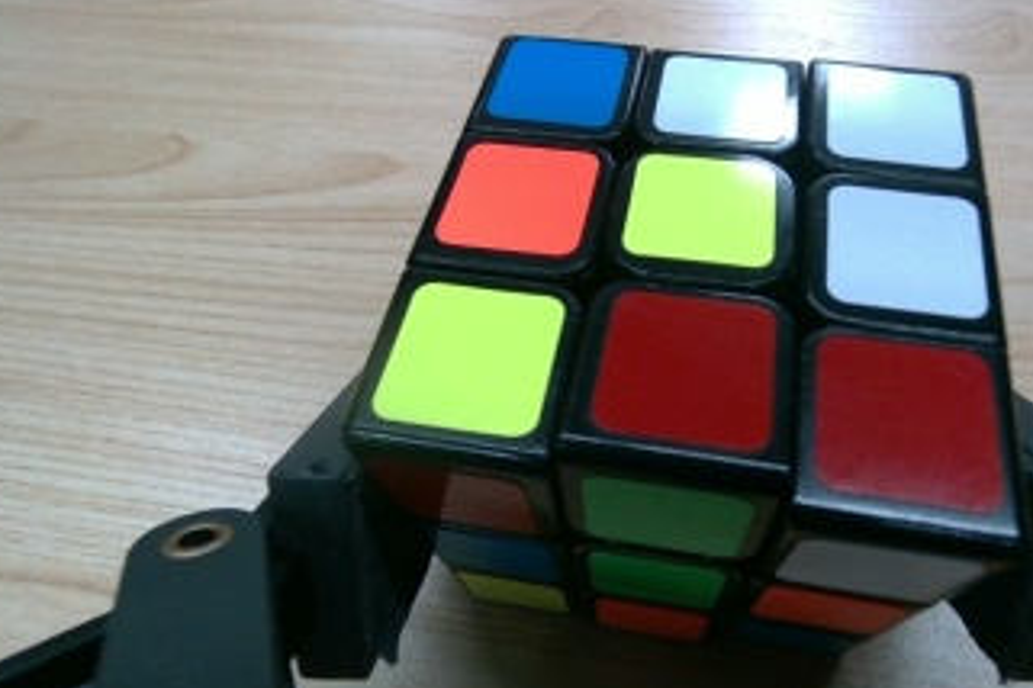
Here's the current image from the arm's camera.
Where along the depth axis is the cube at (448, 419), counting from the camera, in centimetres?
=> about 5.5 cm
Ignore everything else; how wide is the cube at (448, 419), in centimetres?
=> about 1.6 cm
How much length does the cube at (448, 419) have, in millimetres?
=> about 23 mm
